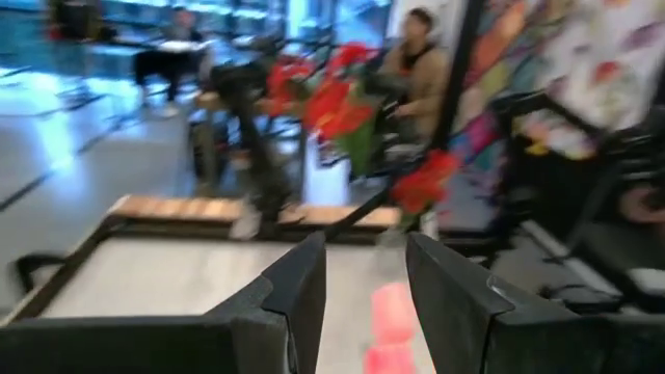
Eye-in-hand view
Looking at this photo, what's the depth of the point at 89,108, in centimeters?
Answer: 366.4
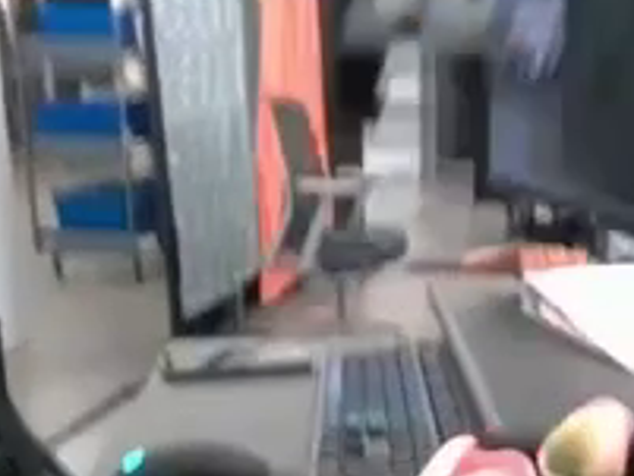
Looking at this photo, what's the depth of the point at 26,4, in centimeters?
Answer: 519.0
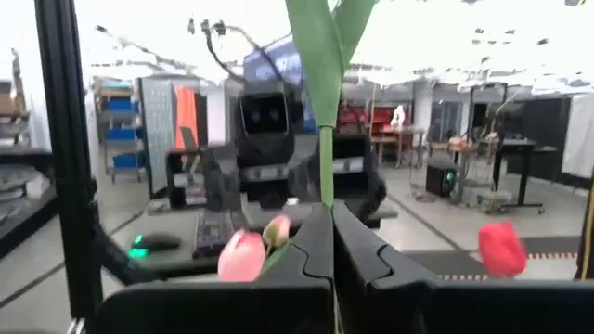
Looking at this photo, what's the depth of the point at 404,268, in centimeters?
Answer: 6.2
